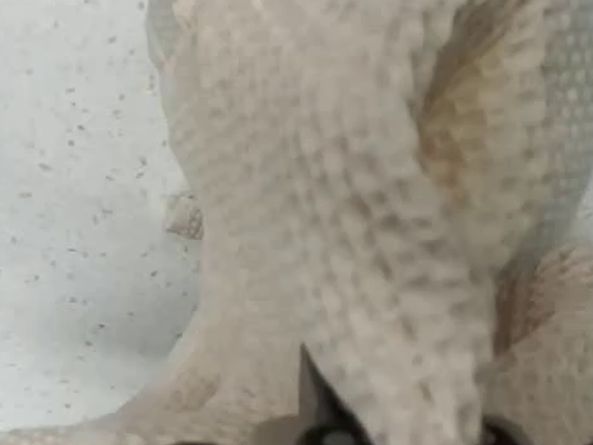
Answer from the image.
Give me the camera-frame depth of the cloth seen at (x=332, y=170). 5.5 in
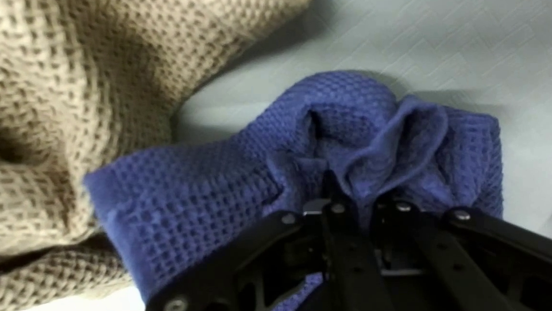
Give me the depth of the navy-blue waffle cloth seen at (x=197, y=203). 4.9 in
